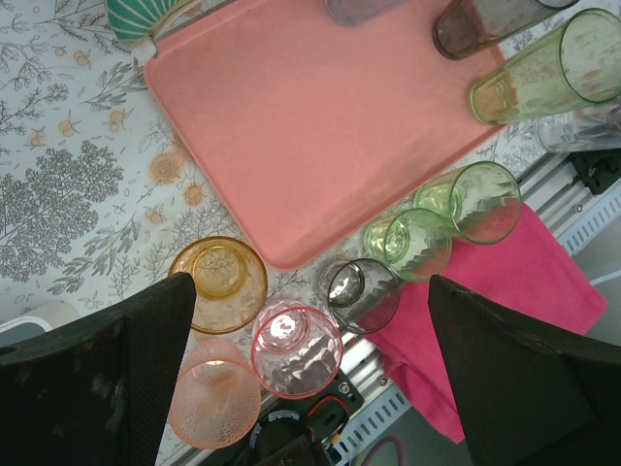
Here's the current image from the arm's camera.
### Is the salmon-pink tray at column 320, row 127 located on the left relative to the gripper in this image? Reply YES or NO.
NO.

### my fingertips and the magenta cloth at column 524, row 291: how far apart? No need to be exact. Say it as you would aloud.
Thirty-nine centimetres.

